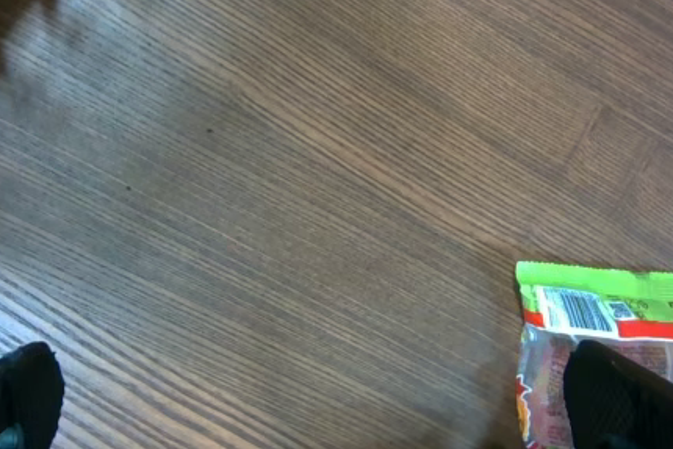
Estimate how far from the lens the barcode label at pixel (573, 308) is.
254 millimetres

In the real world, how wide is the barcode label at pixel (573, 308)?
21 millimetres

